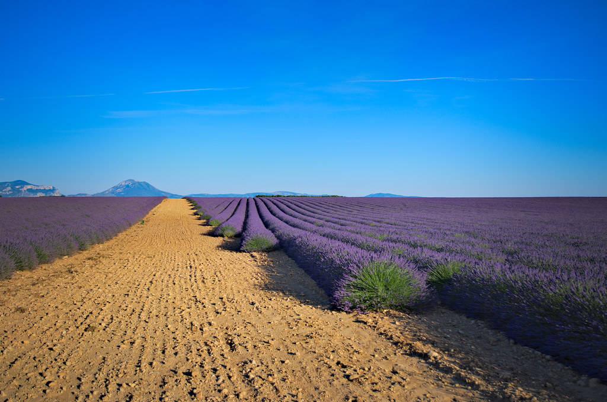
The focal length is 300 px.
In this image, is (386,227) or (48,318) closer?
(48,318)

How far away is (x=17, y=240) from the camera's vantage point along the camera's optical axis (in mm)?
6469

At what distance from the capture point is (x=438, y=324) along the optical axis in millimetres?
3508

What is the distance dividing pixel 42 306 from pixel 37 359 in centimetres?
177

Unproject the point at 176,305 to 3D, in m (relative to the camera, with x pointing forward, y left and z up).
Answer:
(4.20, 1.78, -1.46)

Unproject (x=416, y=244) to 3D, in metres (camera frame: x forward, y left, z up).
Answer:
(6.70, -2.52, -0.98)

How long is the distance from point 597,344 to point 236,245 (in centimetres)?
865

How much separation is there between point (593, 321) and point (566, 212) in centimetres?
2293

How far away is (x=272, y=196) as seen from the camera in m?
60.6

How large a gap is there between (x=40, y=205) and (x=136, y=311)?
921 inches

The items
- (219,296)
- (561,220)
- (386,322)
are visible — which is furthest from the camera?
(561,220)

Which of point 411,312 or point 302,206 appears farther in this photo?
point 302,206

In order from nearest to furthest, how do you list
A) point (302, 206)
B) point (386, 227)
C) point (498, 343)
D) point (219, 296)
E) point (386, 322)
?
1. point (498, 343)
2. point (386, 322)
3. point (219, 296)
4. point (386, 227)
5. point (302, 206)

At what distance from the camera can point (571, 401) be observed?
6.61 ft

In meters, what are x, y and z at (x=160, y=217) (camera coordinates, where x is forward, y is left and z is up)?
(19.86, 9.46, -1.10)

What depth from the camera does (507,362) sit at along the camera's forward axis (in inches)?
103

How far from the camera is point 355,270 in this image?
4238 millimetres

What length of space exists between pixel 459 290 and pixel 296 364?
2470 mm

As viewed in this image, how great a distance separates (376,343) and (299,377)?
1.01m

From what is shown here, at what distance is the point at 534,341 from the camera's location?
2.81m

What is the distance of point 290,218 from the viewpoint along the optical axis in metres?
14.7

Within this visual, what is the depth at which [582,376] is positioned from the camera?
7.54 feet

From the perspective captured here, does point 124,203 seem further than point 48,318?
Yes
